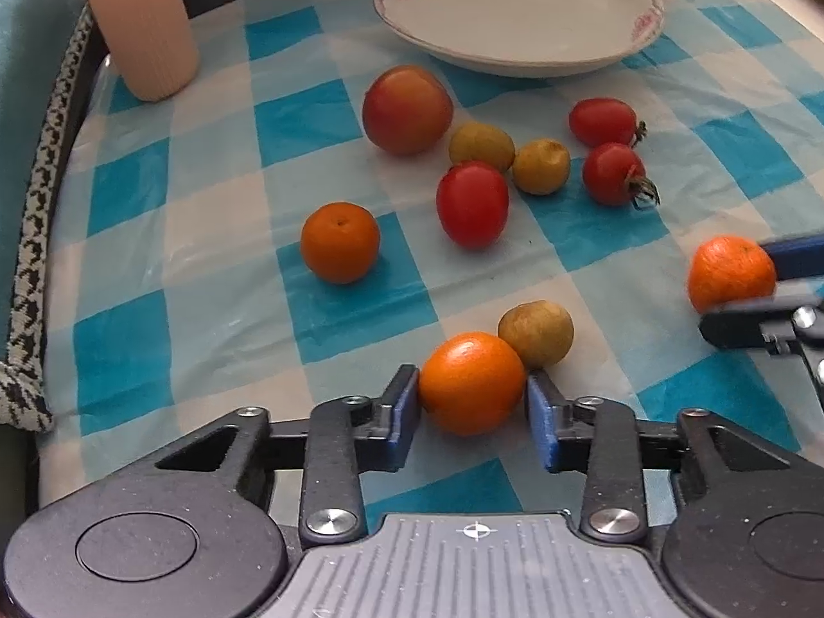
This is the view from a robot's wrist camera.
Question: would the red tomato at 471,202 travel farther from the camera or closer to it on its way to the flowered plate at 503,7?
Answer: farther

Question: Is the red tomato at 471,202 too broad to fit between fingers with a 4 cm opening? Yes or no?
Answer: No

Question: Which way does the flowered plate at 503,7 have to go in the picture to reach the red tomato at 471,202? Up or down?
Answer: down

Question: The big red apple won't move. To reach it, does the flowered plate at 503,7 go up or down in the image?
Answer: down

